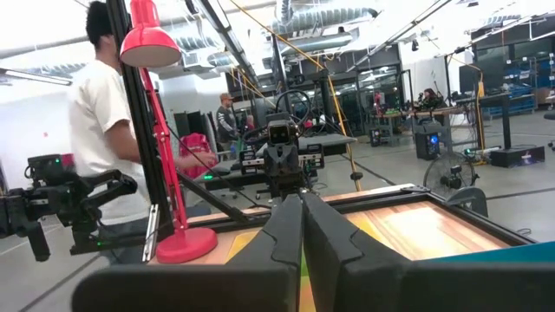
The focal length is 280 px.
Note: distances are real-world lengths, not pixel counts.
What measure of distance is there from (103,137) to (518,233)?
1186mm

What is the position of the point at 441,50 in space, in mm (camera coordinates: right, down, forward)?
(3224, -2077, 5391)

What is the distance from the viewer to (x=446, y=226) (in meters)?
0.592

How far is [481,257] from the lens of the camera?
1.182 ft

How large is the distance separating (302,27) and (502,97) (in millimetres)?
3103

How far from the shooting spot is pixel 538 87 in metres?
5.230

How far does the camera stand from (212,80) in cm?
552.5

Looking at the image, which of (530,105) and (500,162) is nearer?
(500,162)

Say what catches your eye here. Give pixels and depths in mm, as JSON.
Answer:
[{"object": "white shirt", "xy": [94, 111], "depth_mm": 980}]

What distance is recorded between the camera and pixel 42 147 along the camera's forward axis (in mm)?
4795

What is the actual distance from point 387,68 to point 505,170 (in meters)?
3.053

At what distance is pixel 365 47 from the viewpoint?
5.832m

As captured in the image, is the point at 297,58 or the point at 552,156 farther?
the point at 297,58

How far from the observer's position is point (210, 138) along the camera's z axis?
4.989 m

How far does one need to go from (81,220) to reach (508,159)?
466.7 cm

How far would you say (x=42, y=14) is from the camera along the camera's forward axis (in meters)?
3.914

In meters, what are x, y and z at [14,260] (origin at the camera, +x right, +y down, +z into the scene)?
(-3.171, 1.245, 3.398)

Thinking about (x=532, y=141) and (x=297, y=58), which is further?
(x=297, y=58)
